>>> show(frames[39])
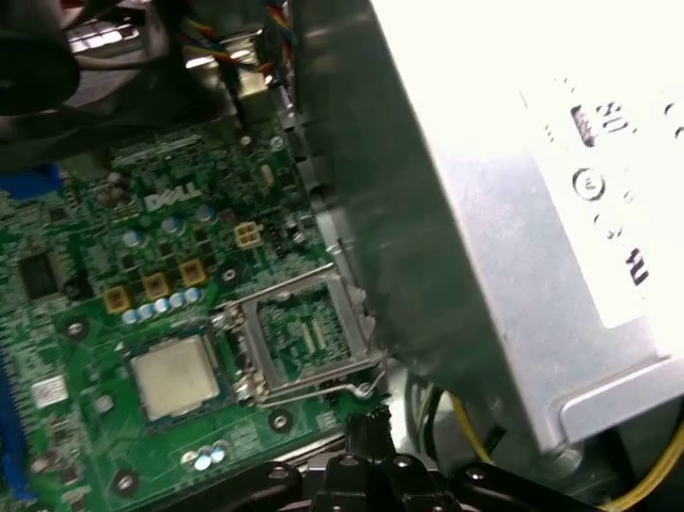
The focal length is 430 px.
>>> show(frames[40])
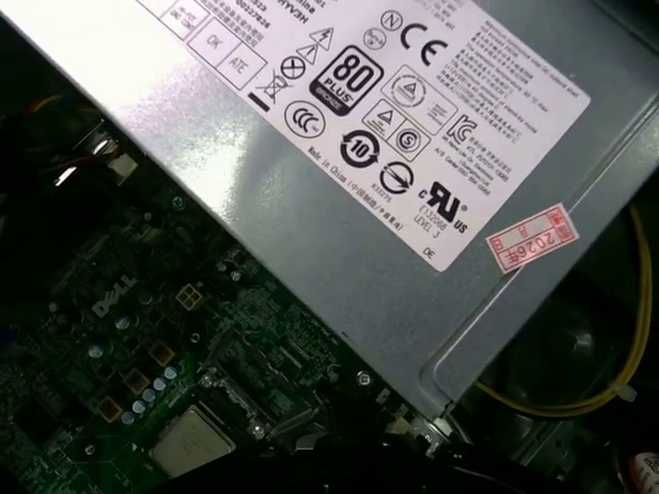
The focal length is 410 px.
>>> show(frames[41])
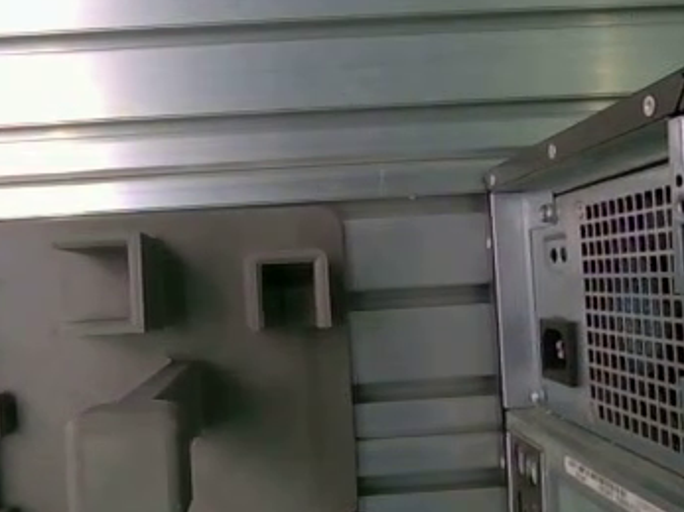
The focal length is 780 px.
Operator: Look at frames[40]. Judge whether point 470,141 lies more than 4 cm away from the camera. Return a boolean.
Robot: true
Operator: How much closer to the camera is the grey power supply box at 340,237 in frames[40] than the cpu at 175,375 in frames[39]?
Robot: 12.4 cm
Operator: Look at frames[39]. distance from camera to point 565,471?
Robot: ~22.4 cm
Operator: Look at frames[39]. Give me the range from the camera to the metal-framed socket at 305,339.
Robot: ~20.8 cm
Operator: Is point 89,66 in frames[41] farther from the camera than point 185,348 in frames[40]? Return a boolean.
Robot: true
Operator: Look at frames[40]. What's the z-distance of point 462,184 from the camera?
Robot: ~7.1 cm
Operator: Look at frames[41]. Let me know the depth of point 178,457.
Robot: ~19.0 cm
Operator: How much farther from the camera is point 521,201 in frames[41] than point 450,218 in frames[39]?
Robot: 26.1 cm
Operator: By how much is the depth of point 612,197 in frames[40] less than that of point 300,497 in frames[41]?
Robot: 25.9 cm
